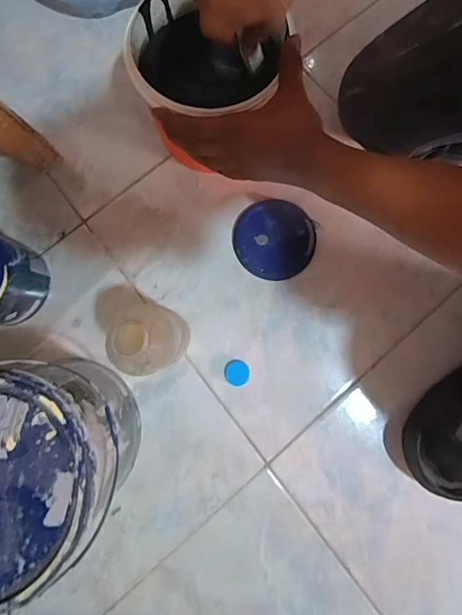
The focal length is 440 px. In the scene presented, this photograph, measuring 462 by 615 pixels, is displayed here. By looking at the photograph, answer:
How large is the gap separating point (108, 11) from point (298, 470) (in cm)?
70.1

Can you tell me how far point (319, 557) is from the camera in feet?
1.96

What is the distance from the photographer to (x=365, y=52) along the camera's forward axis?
493 millimetres

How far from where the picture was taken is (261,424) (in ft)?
1.95

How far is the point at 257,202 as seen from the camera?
1.964 ft

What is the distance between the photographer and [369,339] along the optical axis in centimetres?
59.6

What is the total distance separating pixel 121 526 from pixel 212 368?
8.06 inches

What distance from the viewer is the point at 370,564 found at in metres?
0.59

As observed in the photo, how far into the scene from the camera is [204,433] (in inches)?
23.46

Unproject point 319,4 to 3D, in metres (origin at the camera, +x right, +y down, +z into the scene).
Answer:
(0.137, -0.470, 0.597)

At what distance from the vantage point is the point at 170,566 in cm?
58.7

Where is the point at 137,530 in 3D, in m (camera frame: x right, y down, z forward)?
(-0.108, 0.245, 0.585)

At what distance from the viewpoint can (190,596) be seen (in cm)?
58.1

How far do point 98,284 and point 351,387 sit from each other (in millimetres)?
357

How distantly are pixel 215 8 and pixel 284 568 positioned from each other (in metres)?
0.60

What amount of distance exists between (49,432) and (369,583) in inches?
16.39

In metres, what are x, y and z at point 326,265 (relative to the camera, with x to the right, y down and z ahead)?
(0.129, -0.064, 0.597)

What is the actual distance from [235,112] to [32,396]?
32.1 cm
